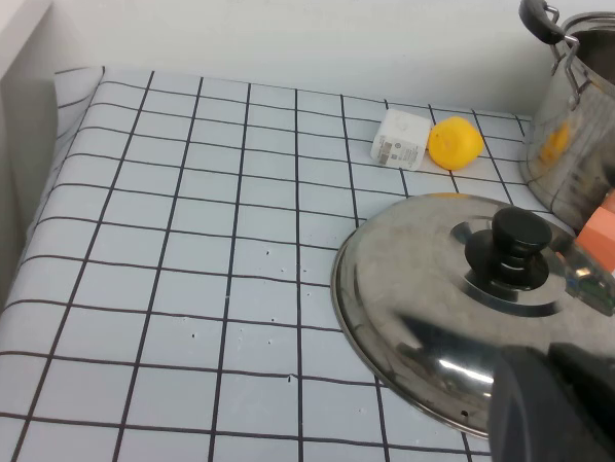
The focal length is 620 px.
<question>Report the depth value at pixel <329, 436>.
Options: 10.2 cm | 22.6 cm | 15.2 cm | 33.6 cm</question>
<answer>33.6 cm</answer>
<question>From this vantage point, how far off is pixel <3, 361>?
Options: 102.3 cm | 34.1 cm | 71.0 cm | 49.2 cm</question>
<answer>34.1 cm</answer>
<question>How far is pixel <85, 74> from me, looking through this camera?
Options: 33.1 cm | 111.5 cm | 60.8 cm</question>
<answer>60.8 cm</answer>
